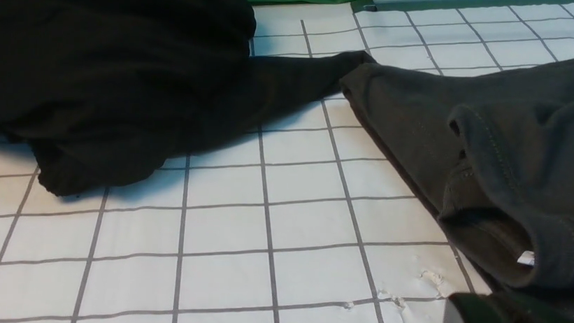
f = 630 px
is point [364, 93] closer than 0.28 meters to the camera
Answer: nope
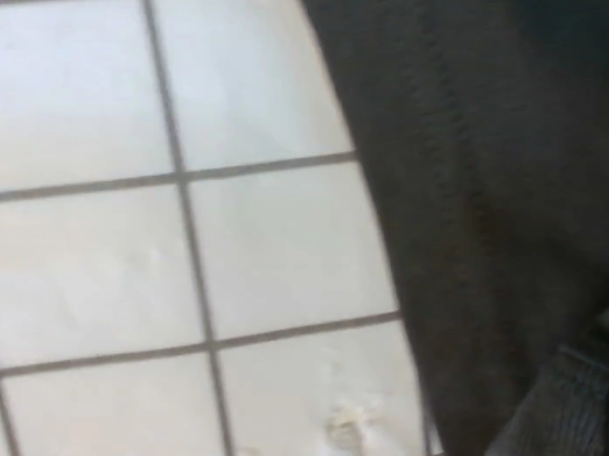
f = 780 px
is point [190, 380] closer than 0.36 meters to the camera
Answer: yep
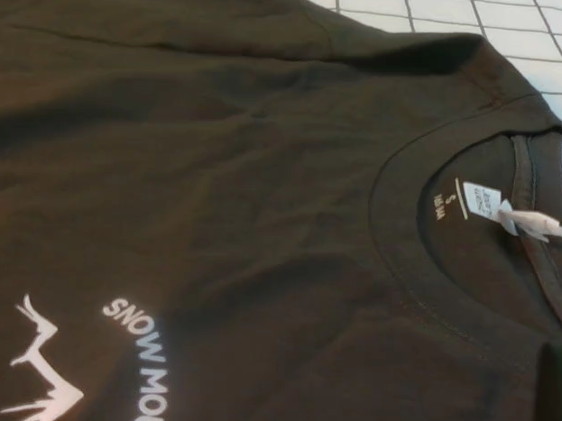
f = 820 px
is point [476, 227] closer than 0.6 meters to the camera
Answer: yep
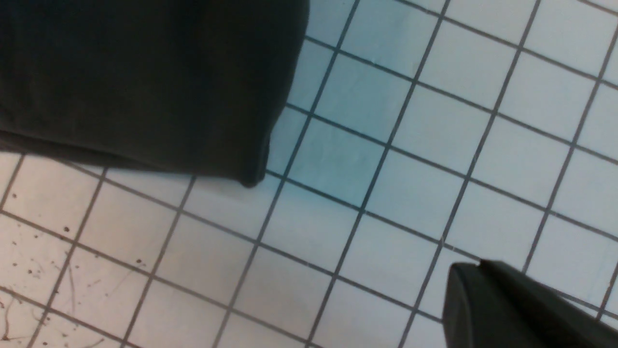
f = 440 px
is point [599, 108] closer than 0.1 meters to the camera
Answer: nope
